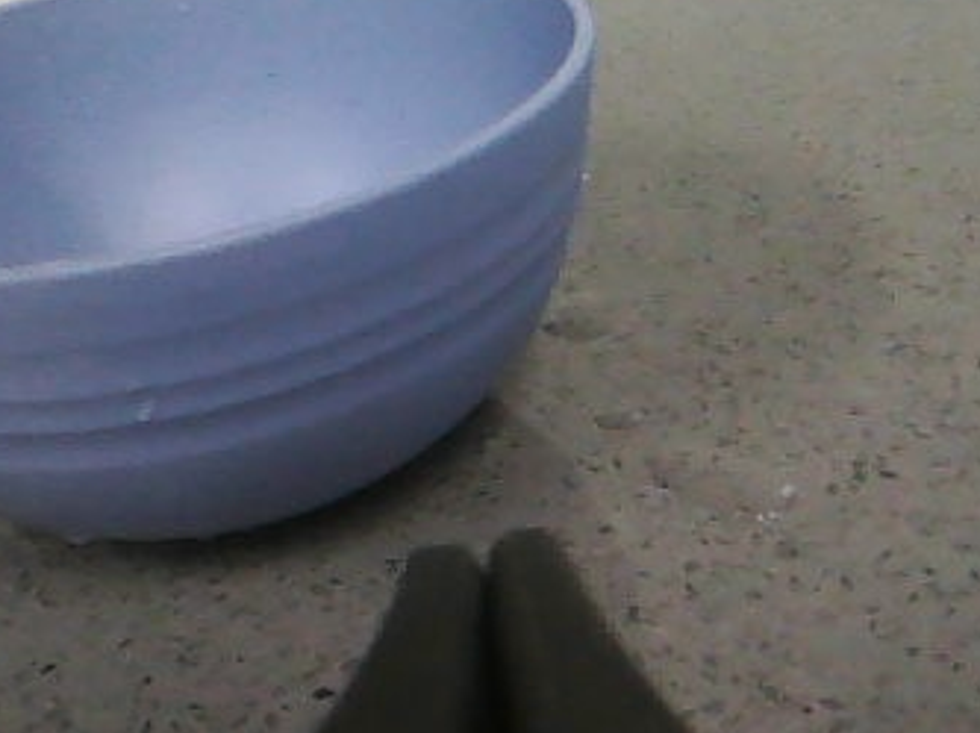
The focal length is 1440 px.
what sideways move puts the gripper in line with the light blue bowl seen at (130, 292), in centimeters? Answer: 5 cm to the left
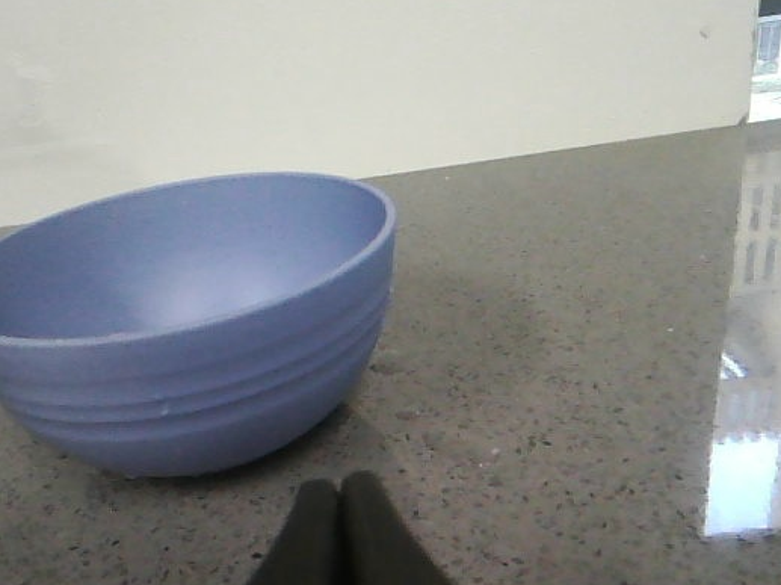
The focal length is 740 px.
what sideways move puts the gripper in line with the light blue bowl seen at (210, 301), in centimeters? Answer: 5 cm to the left
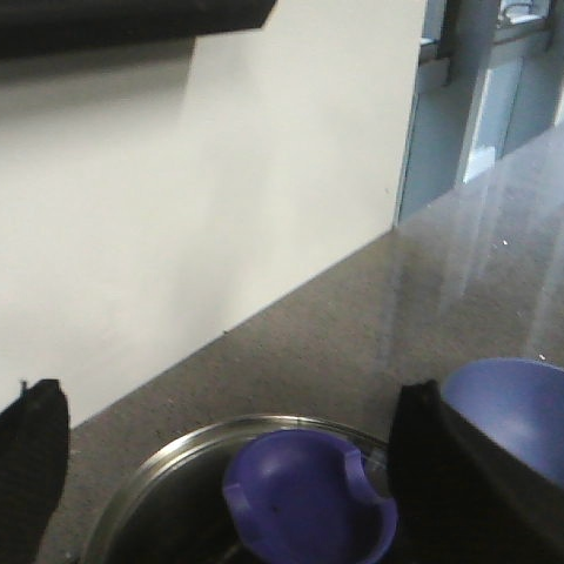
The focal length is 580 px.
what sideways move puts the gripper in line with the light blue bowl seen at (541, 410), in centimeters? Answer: 25 cm to the right
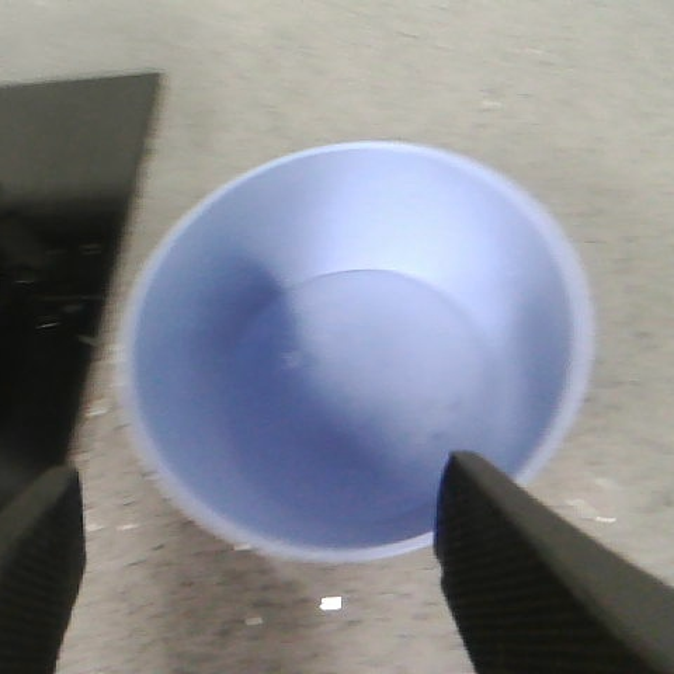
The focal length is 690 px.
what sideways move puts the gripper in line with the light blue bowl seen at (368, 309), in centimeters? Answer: 5 cm to the right
